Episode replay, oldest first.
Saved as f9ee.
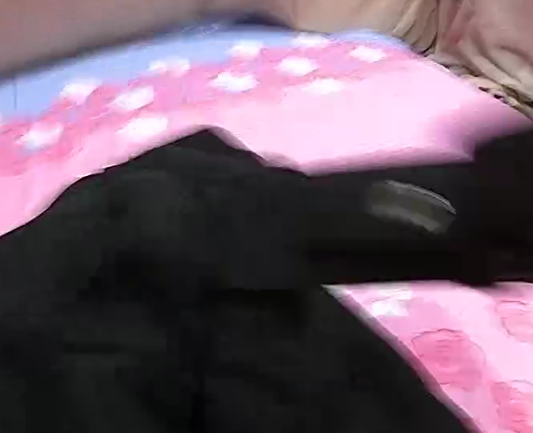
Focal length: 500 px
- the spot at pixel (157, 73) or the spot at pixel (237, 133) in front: the spot at pixel (237, 133)
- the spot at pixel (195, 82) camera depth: 18.1 inches
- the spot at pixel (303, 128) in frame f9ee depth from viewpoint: 15.8 inches
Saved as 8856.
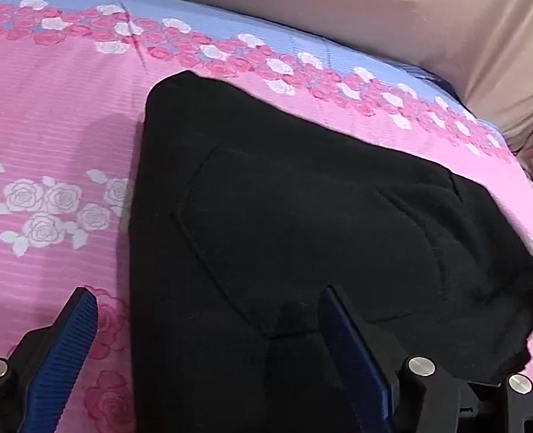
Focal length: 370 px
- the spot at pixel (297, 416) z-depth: 4.6 inches
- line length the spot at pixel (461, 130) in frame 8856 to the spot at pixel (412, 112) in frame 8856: 6.1 inches
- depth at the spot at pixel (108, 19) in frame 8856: 14.7 inches
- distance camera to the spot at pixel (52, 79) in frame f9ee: 17.6 inches
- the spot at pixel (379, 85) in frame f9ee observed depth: 20.0 inches
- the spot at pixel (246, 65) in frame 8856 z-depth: 16.7 inches
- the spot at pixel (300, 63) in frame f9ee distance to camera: 20.9 inches
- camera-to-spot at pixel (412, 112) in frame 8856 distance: 21.4 inches
